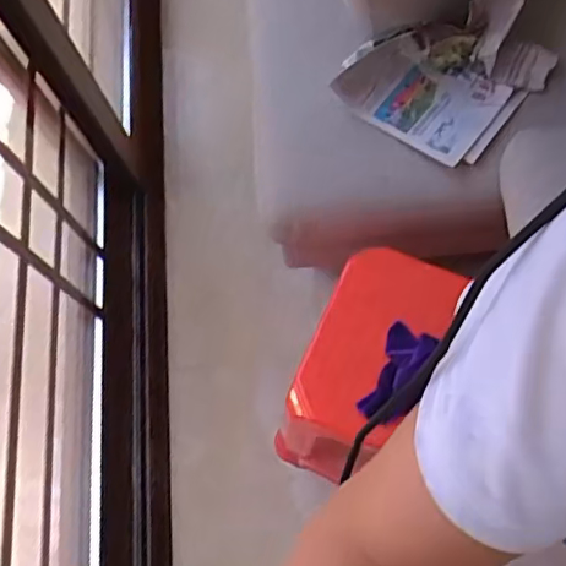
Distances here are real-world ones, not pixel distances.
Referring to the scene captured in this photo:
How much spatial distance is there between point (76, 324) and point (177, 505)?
1.358 feet

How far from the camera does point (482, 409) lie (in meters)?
0.285

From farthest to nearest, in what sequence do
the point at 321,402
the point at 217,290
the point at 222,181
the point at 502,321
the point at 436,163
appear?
1. the point at 222,181
2. the point at 217,290
3. the point at 436,163
4. the point at 321,402
5. the point at 502,321

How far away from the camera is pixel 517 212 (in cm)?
107.9

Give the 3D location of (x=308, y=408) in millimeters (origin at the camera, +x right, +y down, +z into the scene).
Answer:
(34, 167, 938)

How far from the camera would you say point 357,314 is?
36.42 inches

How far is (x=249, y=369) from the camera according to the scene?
143.5 centimetres

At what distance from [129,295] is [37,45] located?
0.573m

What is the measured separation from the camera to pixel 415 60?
3.502 feet

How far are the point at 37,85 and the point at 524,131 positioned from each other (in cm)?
77.6

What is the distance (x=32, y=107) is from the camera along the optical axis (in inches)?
48.27

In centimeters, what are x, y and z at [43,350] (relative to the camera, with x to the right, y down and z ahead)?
(-37.6, 10.7, 114.2)

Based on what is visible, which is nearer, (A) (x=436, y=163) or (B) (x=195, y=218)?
(A) (x=436, y=163)

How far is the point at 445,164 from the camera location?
3.426 feet

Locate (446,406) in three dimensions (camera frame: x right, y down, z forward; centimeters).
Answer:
(7.2, 5.4, 30.4)

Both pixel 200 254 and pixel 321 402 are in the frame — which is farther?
pixel 200 254

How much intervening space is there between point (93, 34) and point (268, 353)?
0.745 meters

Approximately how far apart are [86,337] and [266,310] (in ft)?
1.117

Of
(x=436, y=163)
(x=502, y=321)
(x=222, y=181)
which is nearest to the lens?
(x=502, y=321)

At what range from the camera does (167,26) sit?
1.676 m

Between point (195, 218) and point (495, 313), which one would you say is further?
point (195, 218)

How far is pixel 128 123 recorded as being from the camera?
1.521m

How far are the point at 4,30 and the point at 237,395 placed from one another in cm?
78.3
